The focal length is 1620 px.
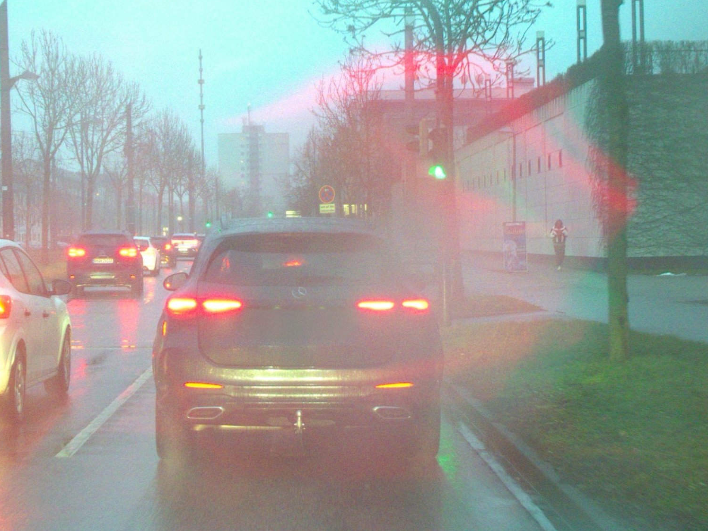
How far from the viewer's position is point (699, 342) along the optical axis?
670 inches

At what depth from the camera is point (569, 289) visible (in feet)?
31.7

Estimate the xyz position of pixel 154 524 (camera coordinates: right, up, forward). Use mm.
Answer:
(-1142, -1477, 9279)

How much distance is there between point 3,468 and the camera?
463 inches

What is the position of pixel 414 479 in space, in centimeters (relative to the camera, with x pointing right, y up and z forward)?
(35, -126, 956)

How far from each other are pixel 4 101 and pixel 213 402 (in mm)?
43807

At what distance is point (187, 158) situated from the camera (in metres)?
9.58

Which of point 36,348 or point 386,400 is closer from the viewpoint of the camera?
point 386,400

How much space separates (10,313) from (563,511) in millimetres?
4675

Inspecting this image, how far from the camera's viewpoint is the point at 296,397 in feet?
31.3

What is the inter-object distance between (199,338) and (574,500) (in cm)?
235

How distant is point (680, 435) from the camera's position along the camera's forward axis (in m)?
10.5

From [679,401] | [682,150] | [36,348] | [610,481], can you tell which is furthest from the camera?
[682,150]

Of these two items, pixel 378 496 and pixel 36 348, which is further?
pixel 36 348

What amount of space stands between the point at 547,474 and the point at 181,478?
215 centimetres

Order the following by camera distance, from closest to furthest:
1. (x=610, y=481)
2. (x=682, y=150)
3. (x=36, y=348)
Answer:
(x=610, y=481) < (x=36, y=348) < (x=682, y=150)

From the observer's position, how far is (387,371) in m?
9.55

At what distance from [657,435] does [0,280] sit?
495 cm

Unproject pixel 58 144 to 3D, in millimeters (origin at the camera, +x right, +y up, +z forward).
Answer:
(-10738, 4346, 58674)

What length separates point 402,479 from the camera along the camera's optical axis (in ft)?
31.3

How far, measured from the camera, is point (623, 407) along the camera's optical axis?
12.5 meters

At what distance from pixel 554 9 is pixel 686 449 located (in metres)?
19.2
